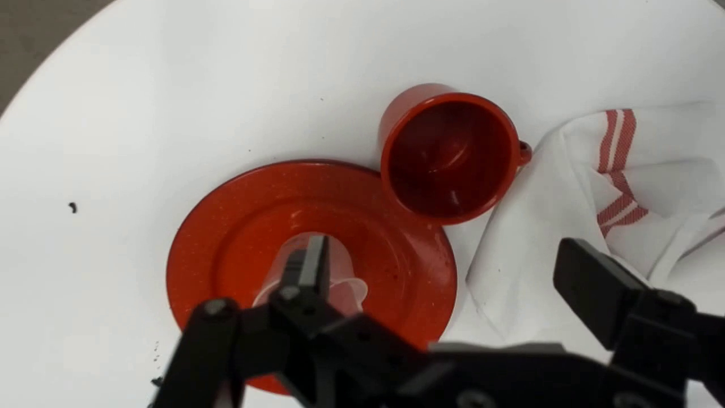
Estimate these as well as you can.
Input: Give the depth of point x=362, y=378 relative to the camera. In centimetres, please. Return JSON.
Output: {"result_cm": 8.6}
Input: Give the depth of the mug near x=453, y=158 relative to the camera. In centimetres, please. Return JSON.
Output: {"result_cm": 33.5}
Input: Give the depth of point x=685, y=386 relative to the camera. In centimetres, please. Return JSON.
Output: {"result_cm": 8.2}
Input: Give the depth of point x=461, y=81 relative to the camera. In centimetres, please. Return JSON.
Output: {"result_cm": 32.9}
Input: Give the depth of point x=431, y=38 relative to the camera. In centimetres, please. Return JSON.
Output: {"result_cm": 31.6}
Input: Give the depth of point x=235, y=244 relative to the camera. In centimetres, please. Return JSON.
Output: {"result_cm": 35.6}
